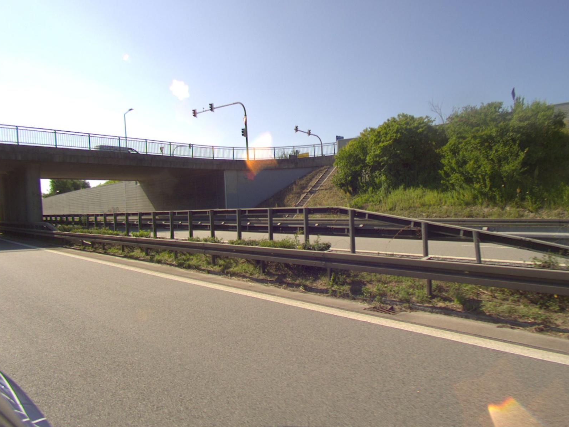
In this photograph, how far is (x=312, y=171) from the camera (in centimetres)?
3553

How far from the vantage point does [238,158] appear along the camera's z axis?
116 ft

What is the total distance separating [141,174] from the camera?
3606 centimetres

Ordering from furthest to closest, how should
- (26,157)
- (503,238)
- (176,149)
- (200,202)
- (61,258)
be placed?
(200,202) → (176,149) → (26,157) → (61,258) → (503,238)

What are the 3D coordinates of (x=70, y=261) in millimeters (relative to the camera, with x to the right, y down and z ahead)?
(-7447, 1631, 12545)

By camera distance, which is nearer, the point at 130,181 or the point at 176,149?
the point at 176,149

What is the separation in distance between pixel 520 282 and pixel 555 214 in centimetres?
1631

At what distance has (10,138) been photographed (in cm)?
2336

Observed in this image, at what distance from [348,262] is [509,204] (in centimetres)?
1693

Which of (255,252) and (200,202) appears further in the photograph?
(200,202)

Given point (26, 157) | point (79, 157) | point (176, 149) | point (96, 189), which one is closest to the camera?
point (26, 157)

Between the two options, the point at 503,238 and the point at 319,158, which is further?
the point at 319,158

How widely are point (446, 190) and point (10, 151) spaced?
2804 centimetres

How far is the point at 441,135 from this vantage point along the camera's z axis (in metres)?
25.7

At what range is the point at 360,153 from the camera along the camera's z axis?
28.2 metres

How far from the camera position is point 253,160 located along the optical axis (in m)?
35.9

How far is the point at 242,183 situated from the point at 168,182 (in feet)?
40.2

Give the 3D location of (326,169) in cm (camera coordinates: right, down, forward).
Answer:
(409, -411, 3440)

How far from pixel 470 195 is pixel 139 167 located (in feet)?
80.7

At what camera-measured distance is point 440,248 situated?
374 inches

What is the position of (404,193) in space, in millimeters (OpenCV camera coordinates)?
(8292, -1350, 24285)

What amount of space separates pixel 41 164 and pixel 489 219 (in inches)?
1165

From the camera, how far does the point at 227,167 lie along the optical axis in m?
34.7
